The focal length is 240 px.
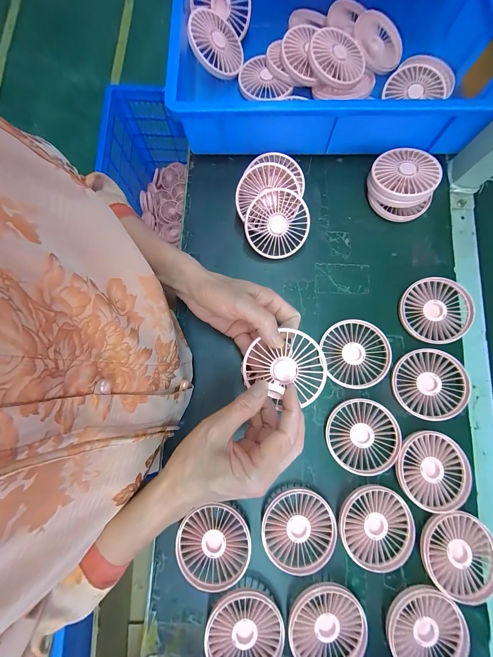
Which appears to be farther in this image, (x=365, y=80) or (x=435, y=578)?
(x=365, y=80)

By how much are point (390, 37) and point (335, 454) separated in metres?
0.63

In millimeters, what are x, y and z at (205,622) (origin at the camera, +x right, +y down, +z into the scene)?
(-48, 346, 285)

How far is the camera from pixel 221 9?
0.36 meters

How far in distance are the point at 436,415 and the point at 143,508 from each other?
349mm

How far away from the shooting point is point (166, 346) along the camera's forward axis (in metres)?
0.23

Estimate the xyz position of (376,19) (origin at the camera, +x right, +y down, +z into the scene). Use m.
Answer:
(0.200, -0.474, 0.372)

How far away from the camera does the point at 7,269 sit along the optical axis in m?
0.14

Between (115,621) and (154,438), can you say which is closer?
(154,438)

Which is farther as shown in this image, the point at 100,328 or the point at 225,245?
the point at 225,245

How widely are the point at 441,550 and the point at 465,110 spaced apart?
52.5 cm

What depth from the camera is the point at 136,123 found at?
2.757 feet

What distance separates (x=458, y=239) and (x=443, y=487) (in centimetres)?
33.9

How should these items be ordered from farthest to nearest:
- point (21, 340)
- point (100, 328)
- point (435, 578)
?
point (435, 578) → point (100, 328) → point (21, 340)

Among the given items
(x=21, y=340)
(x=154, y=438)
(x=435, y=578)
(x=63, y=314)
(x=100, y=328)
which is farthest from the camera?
(x=435, y=578)

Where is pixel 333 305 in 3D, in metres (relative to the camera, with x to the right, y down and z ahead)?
(0.123, -0.033, 0.341)

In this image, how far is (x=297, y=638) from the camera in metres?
0.27

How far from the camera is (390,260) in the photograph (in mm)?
350

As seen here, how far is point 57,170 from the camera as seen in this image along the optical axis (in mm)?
172

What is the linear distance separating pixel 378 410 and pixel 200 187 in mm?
407

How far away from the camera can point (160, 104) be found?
0.78 metres

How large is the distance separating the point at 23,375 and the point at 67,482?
0.09m

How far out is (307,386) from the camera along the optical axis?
0.26m
